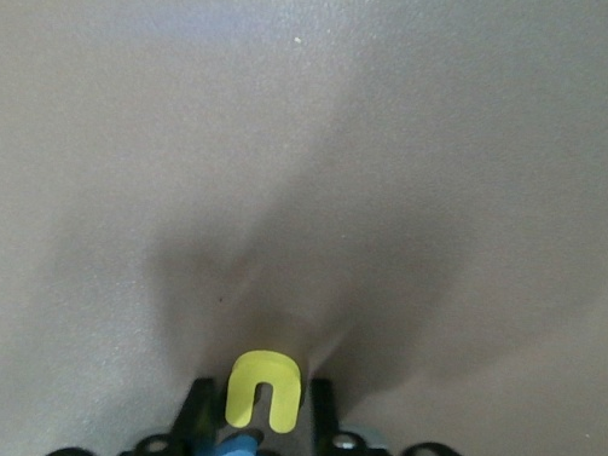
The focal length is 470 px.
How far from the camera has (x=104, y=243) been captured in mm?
144

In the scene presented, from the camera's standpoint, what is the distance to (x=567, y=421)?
159 millimetres

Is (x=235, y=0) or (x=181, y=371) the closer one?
(x=235, y=0)

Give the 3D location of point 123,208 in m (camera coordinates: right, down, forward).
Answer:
(-0.055, -0.006, 0.142)

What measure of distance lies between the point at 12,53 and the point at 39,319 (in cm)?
8.2

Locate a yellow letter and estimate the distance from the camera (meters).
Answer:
(264,365), 0.144 meters

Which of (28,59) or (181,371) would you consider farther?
(181,371)

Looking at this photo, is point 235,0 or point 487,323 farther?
point 487,323

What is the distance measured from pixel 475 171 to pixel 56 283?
0.443 ft

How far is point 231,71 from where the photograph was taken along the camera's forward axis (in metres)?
0.134

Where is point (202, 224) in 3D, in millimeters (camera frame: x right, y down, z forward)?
(-31, -1, 143)

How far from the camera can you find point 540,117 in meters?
0.138

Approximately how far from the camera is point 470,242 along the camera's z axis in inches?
5.74

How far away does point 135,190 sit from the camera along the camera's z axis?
0.462 ft

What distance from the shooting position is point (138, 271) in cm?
14.6

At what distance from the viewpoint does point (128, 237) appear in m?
0.144

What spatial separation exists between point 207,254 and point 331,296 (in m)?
0.041

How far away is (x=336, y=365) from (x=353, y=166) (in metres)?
0.065
